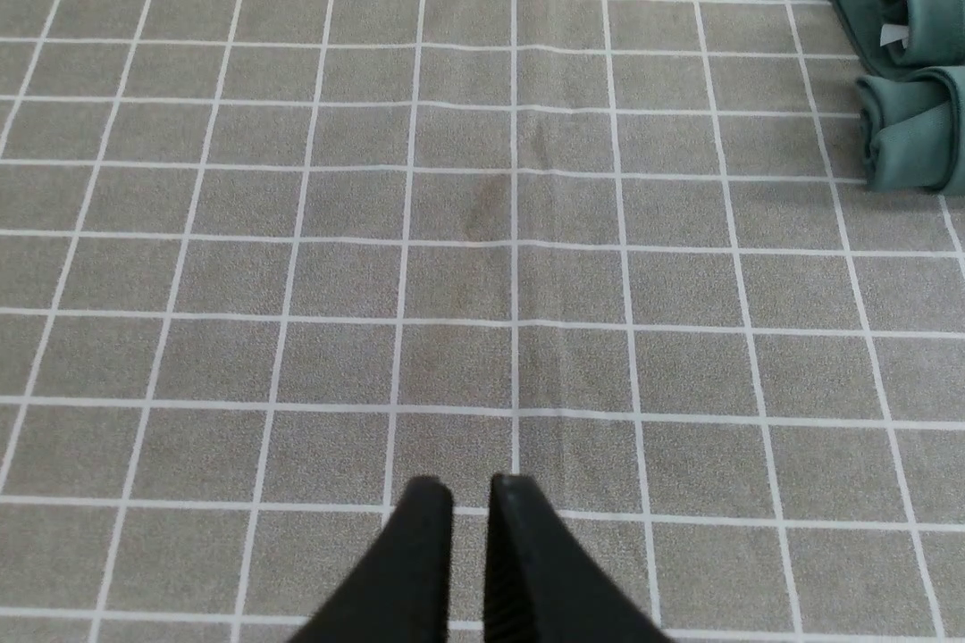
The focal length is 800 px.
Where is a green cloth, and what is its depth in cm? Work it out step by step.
Position in the image: (940, 121)
Endpoints: (939, 68), (941, 192)
Apparent size = √((941 − 939)² + (192 − 68)²) = 124 px
Physical size ≈ 5.2 cm
Depth = focal length × physical size / apparent size = 800 × 5.2 / 124 = 33.5 cm
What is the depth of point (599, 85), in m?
0.390
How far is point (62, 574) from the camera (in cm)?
27.8
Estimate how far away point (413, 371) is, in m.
0.315
